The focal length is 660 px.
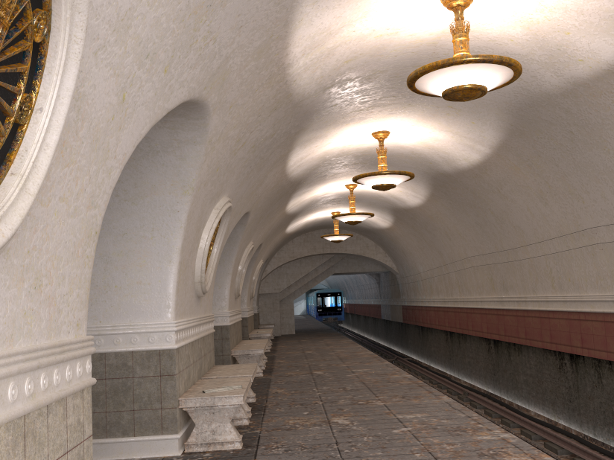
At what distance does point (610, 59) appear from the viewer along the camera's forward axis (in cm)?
641

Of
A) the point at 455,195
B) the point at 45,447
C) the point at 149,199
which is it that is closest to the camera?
the point at 45,447

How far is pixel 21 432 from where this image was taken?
2581 millimetres

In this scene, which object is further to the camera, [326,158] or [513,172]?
[326,158]

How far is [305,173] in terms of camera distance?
1231cm

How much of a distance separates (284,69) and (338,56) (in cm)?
87

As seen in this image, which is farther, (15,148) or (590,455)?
(590,455)

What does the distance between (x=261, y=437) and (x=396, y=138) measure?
6.10m

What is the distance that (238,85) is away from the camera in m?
5.38

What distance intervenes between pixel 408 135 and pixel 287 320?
17.2 meters

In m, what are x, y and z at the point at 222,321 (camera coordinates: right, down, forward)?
(-1.55, 1.68, 12.15)

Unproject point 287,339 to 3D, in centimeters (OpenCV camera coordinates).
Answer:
(-67, 387, 2325)

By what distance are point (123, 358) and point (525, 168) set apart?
664cm

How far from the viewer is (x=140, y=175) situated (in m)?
5.85

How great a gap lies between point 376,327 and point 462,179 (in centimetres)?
2242

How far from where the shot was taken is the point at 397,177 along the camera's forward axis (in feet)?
34.0

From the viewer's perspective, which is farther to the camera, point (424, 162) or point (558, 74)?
point (424, 162)

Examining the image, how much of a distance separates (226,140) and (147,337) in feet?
6.51

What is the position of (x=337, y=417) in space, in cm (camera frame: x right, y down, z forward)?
(36, 216, 757)

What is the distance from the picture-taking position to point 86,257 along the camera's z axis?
3.41 m

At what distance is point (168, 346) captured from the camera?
6.15m

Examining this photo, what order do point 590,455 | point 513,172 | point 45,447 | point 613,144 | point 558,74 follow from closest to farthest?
point 45,447, point 558,74, point 613,144, point 590,455, point 513,172

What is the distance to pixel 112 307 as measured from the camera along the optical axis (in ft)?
20.3
